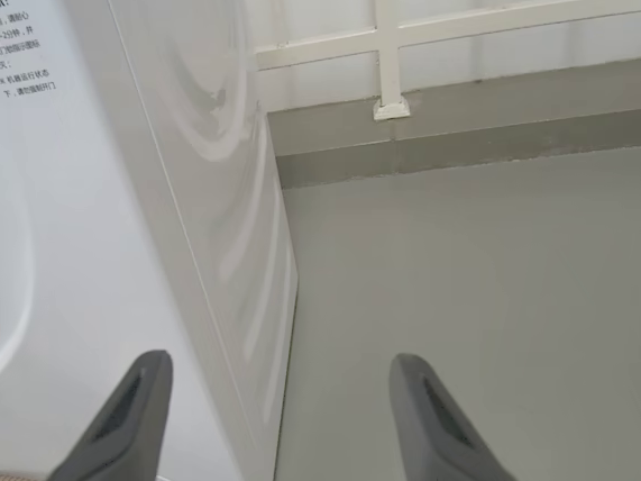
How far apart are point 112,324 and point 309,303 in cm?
46.3

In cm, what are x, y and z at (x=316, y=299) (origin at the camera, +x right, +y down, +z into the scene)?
(-0.6, 8.8, 81.0)

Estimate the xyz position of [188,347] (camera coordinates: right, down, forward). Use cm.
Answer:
(-8.9, 7.4, 36.9)

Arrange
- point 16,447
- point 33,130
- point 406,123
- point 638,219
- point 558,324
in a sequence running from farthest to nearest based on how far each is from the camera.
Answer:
point 406,123, point 638,219, point 558,324, point 16,447, point 33,130

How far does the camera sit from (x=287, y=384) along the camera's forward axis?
0.677 metres

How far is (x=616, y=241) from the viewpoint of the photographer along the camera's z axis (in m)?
0.823

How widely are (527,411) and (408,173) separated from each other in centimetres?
57.4

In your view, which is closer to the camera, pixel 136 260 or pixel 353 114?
pixel 136 260

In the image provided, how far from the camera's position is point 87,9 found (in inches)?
10.72

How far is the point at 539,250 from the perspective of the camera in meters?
0.832

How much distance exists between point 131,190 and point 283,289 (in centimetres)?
43.0

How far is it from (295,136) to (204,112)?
692 mm

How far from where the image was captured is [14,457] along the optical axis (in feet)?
1.485

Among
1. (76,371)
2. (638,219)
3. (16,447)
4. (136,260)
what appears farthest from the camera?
(638,219)

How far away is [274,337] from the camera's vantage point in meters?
0.633

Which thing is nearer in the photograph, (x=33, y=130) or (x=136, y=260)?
(x=33, y=130)

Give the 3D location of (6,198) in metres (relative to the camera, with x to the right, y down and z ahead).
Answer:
(-0.189, -0.026, 0.321)

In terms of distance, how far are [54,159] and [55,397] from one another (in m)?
0.207

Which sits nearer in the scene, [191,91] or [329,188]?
[191,91]

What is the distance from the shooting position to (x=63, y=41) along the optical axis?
261mm

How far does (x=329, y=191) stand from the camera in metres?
1.089

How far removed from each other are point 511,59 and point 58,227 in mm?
1070

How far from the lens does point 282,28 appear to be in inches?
42.03
